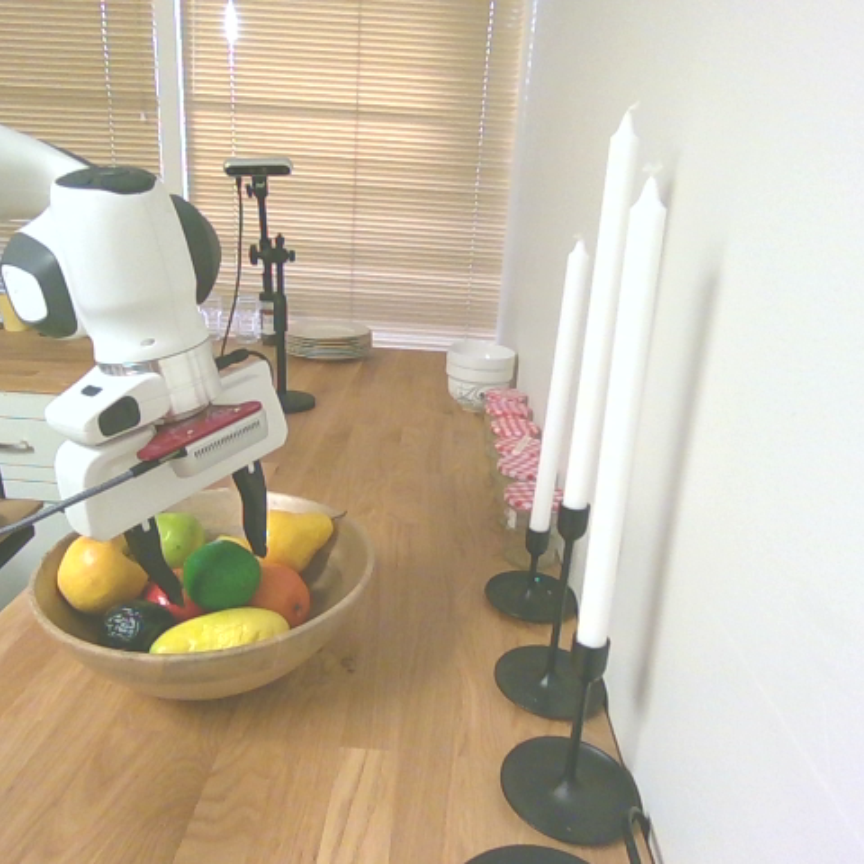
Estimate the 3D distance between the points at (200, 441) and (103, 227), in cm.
18.3
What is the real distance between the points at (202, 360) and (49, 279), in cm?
12.2
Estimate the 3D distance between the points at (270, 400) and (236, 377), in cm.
3.9
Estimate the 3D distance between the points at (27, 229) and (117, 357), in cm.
13.2
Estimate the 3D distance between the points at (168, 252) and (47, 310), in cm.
10.7
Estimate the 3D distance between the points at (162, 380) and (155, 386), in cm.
0.7
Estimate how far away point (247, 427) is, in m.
0.61
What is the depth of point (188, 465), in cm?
57.5
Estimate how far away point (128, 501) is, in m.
0.54
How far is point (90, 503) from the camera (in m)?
0.52
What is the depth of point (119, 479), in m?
0.53
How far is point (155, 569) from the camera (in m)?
0.58
